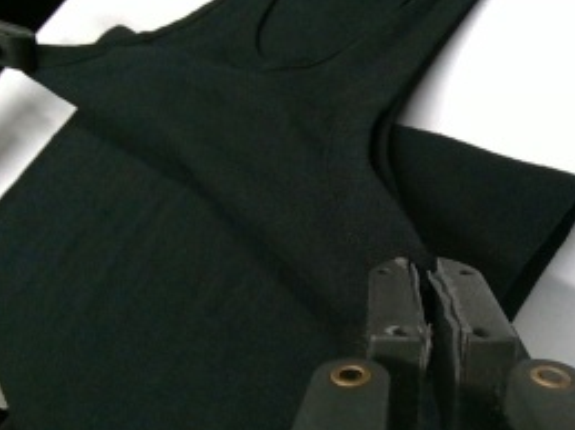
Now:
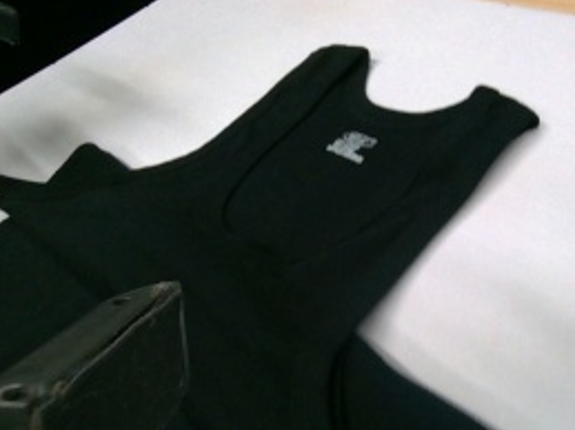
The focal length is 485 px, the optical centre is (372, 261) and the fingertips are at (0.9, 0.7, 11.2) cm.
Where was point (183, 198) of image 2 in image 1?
[211, 39]
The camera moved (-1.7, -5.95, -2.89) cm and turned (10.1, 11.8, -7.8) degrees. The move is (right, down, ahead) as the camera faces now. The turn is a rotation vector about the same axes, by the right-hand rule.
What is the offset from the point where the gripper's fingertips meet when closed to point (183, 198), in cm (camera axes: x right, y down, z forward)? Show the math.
Match in image 1: (211, 39)
Lens distortion: small
With the camera's turn undone = (211, 39) rotated by (-10.1, -11.8, 7.8) degrees = (134, 95)
Disparity in y = 95 - 198 = -103 px
Pixels from centre = 95 - 261 = -166 px
Depth = (focal length * move down - pixels from centre * move ahead) / disparity = (485 * (-5.95) - (-166) * (-2.89)) / (-103) = (-2885.75 - 479.74) / (-103) = -3365.49 / (-103) = 32.7 cm
Right of the camera = (x - centre x) * depth / focal length = (183 - 372) * 32.7 / 485 = -12.7 cm
Down from the camera = (y - centre y) * depth / focal length = (198 - 261) * 32.7 / 485 = -4.2 cm
Offset = (right, down, depth) - fingertips = (-12.7, -4.2, 32.7) - (0.9, 0.7, 11.2) = (-13.6, -4.9, 21.5) cm
Between the fingers? no
